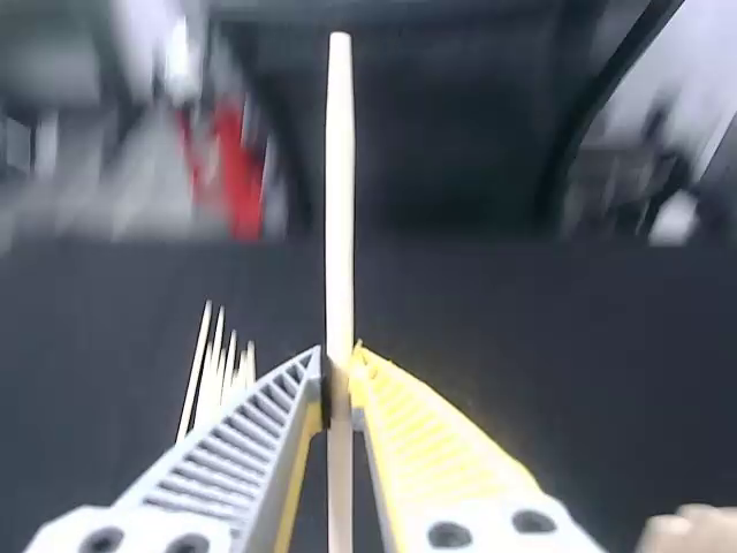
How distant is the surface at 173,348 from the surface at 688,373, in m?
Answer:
0.410 m
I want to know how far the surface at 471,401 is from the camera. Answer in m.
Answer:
0.391 m
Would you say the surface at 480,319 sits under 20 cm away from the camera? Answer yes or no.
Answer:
no
